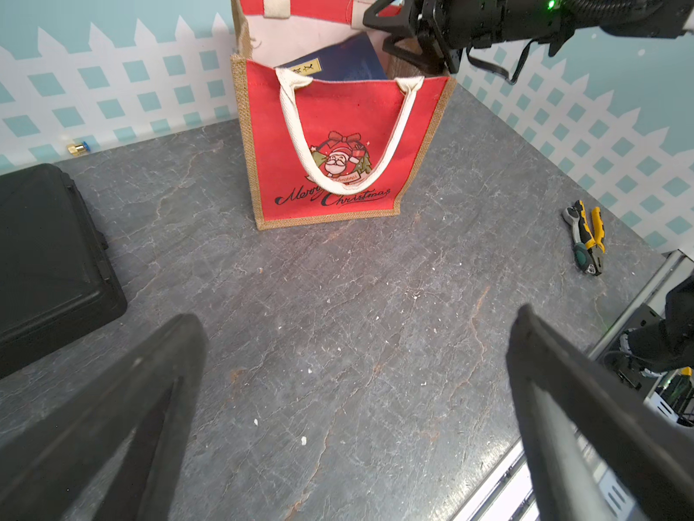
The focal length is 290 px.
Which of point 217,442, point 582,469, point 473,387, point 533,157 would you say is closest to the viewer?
point 582,469

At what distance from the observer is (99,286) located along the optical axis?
33.2 cm

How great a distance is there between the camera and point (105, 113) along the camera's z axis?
48.6 cm

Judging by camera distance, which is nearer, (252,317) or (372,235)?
(252,317)

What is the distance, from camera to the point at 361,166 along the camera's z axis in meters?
0.392

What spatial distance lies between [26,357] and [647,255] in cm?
99.2

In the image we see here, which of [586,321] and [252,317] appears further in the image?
[586,321]

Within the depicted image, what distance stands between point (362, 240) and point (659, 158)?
23.35 inches

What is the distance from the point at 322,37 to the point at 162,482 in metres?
0.446

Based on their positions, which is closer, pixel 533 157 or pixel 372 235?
pixel 372 235

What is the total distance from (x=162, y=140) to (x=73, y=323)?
345 mm

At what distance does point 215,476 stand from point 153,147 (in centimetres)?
50.3

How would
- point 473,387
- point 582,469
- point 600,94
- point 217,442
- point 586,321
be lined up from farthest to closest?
1. point 600,94
2. point 586,321
3. point 473,387
4. point 217,442
5. point 582,469

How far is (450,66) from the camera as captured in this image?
0.318m

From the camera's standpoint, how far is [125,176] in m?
0.484

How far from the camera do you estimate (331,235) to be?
1.580ft

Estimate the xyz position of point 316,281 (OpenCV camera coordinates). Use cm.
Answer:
(-4.6, 2.9, 44.1)

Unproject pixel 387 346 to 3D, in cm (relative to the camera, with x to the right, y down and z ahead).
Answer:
(5.7, 11.1, 40.8)

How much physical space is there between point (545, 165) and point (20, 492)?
0.851 meters

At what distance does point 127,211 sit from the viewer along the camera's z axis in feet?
1.469

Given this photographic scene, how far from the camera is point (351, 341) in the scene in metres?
0.404

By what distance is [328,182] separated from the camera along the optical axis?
1.107 ft

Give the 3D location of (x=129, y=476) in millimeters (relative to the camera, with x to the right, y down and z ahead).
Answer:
(-51, 48, 70)
